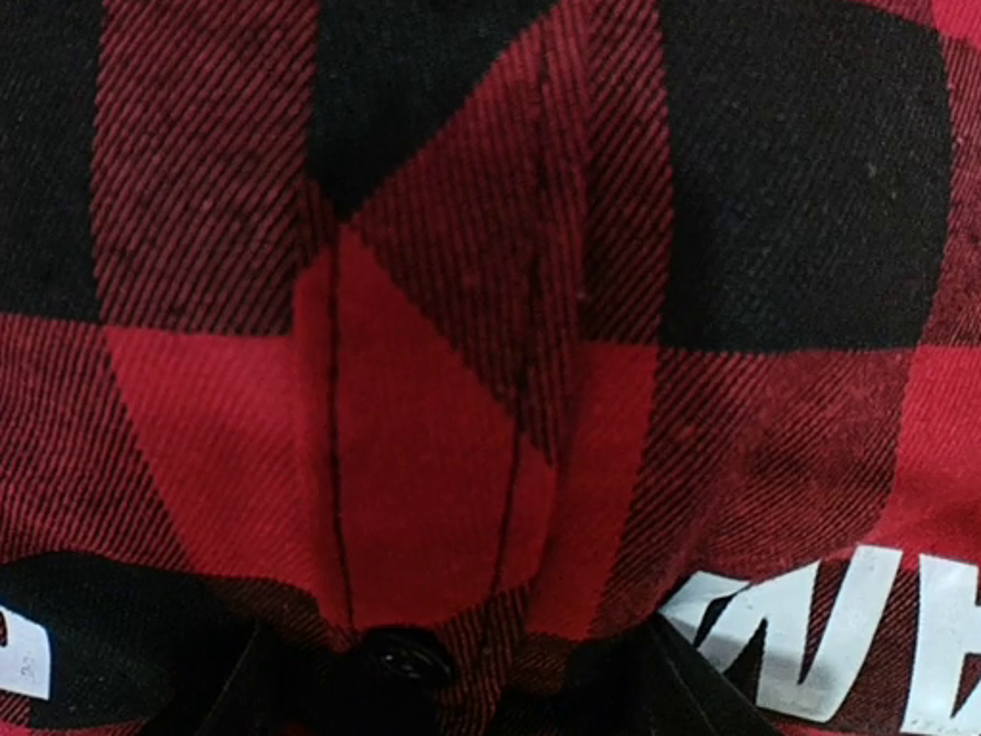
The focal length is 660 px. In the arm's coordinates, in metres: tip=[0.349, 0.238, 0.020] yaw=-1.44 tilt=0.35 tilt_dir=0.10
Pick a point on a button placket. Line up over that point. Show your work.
Button placket: pixel (442, 341)
Going straight down, the gripper lands at: (452, 655)
Gap right in the picture ≈ 0.000 m
Gap up in the picture ≈ 0.052 m
Picture right, in the arm's axes = (cos(yaw), sin(yaw)) = (cos(-1.44), sin(-1.44)) = (0.130, -0.991)
Picture up, in the arm's axes = (-sin(yaw), cos(yaw)) = (0.991, 0.130)
Move = gap right × picture right + gap up × picture up = 0.000 × (0.130, -0.991) + 0.052 × (0.991, 0.130) = (0.052, 0.007) m
Target = tip + move = (0.349, 0.238) + (0.052, 0.007) = (0.401, 0.245) m
Length of the move = √(0.052² + 0.007²) = 0.052 m
Lined up before moving (within 0.02 m)? 0.052 ≥ 0.02, so no
